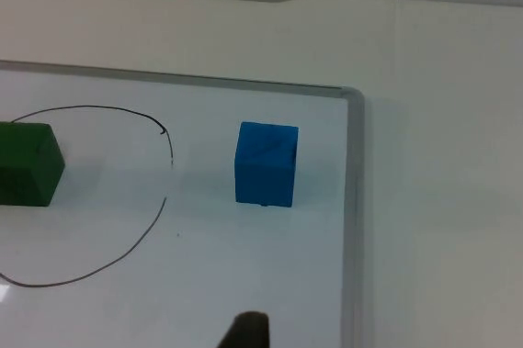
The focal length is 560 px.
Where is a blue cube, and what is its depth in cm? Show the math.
Location: (267, 163)
Edge pixels: (261, 204), (269, 124)
Apparent span = √((269 − 261)² + (204 − 124)²) = 80 px
True span ≈ 6.8 cm
Depth = focal length × true span ÷ apparent span = 560 × 6.8 ÷ 80 = 47.6 cm
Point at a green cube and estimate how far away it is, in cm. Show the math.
Location: (28, 174)
Edge pixels: (32, 123), (32, 206)
Apparent span = 206 − 123 = 83 px
True span ≈ 6.8 cm
Depth = focal length × true span ÷ apparent span = 560 × 6.8 ÷ 83 = 45.9 cm
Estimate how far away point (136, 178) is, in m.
0.495
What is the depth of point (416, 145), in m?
0.539
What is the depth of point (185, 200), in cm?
48.1
